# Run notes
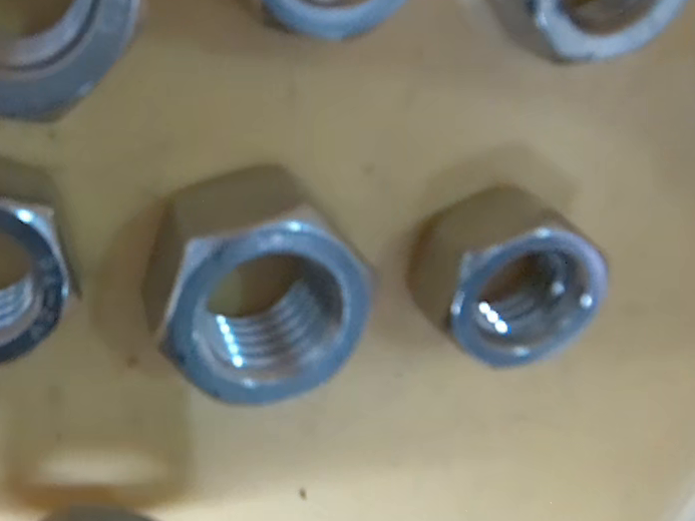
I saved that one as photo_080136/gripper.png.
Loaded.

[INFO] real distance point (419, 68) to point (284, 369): 3.6 cm
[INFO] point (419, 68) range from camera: 8.3 cm
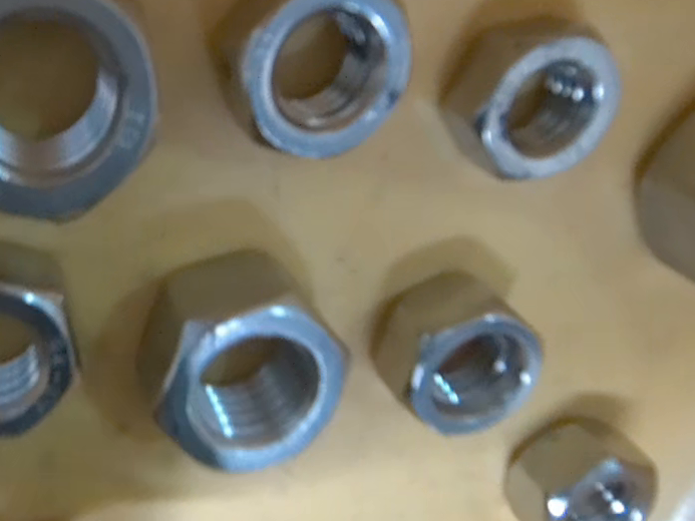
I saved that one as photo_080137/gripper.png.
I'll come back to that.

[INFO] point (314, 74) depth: 7.8 cm
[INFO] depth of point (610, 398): 12.6 cm
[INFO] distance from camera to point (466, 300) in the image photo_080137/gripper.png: 9.9 cm
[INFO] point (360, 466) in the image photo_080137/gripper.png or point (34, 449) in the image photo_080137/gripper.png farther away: point (360, 466) in the image photo_080137/gripper.png
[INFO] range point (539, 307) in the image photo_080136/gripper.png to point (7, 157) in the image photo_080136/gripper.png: 6.7 cm
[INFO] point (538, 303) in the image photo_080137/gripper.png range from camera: 11.1 cm
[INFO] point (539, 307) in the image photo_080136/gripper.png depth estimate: 9.7 cm
